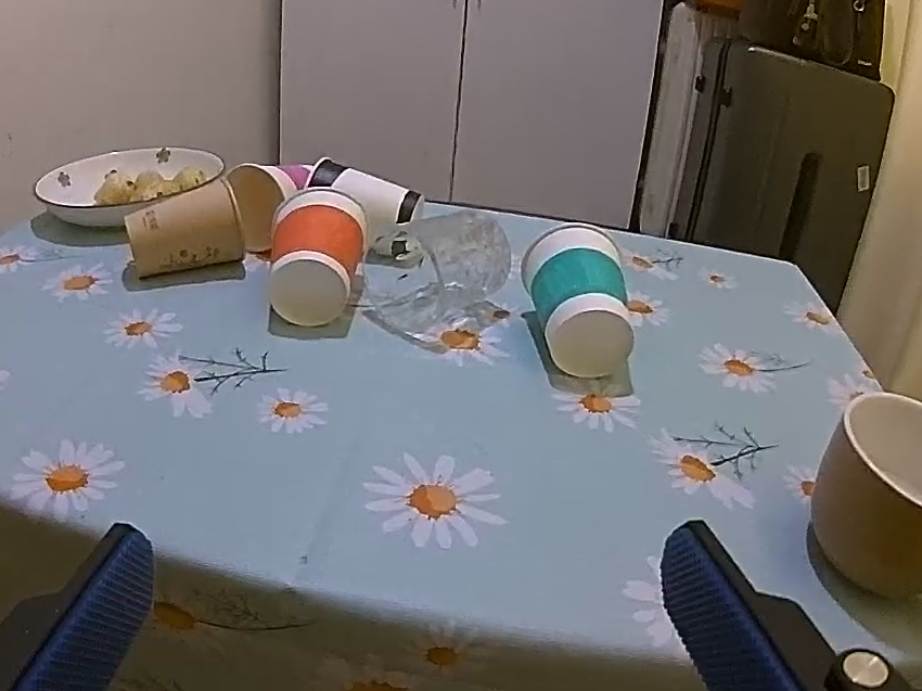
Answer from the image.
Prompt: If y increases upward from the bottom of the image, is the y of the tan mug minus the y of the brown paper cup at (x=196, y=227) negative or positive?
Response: Negative.

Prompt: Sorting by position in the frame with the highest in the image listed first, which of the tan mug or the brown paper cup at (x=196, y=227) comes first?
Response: The brown paper cup.

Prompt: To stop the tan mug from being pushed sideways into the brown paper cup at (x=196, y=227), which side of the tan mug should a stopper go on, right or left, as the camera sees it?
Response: Left.

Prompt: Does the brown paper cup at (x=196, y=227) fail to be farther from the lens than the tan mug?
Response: No.

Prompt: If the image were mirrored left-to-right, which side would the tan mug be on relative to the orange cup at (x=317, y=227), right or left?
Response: Left.

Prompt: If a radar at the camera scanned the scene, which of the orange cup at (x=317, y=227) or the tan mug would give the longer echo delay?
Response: The orange cup.

